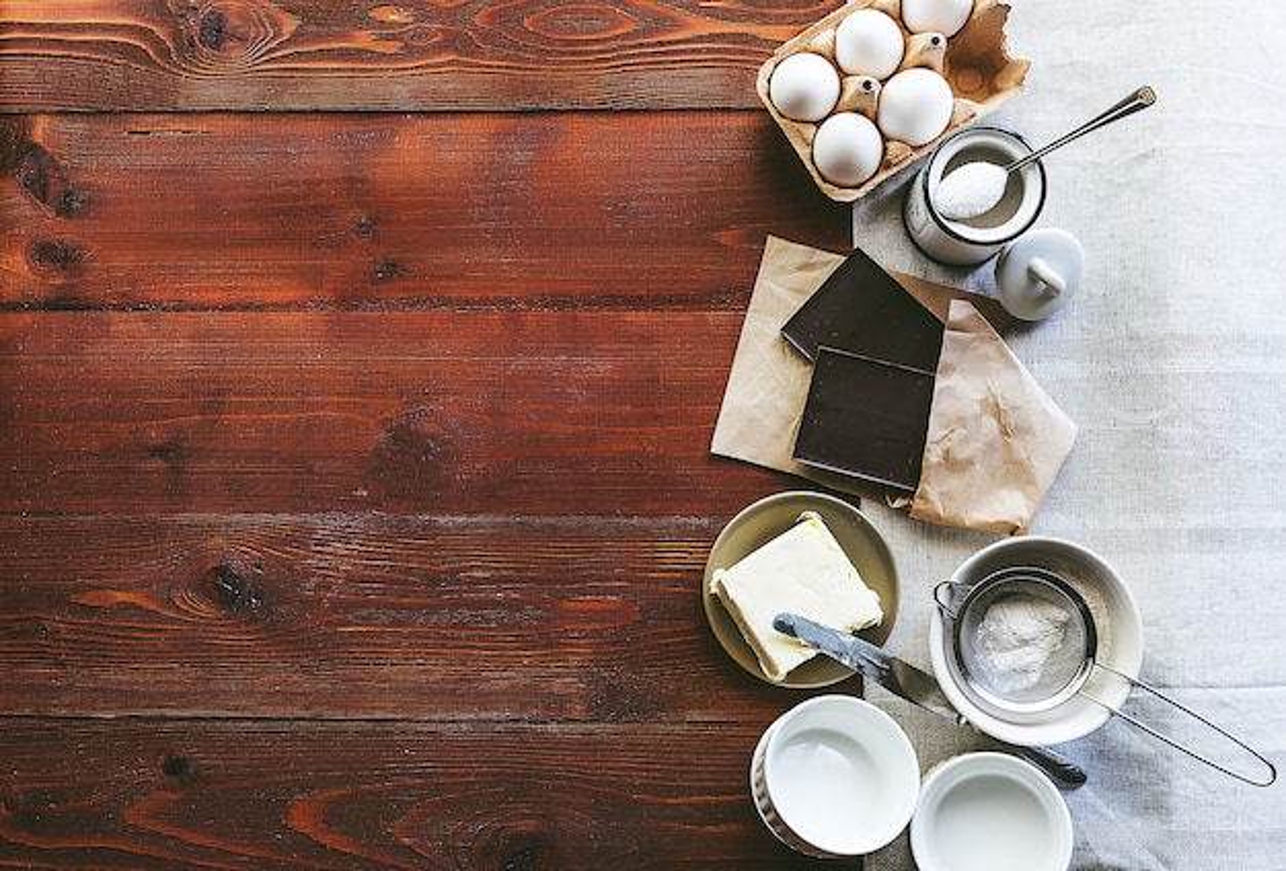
The metal sieve seen at (1040, 652) is roughly nine centimetres across.
End to end, the brown parchment paper seen at (789, 381) spans about twenty-one centimetres.
Tip to tip, the metal spoon in jar measures about fourteen centimetres.
